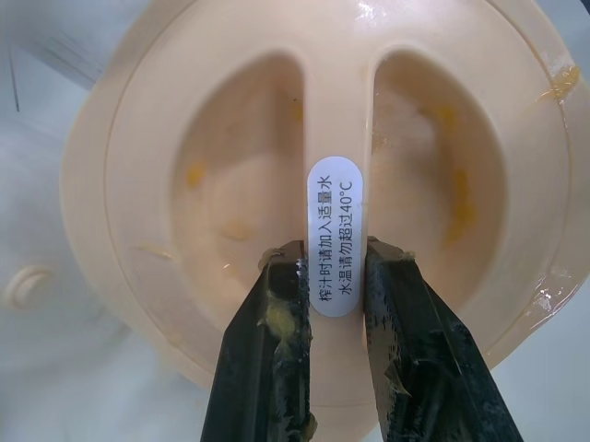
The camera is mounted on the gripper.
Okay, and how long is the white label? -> 4.1cm
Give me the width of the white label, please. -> 1.3cm
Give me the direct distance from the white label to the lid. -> 4.7cm
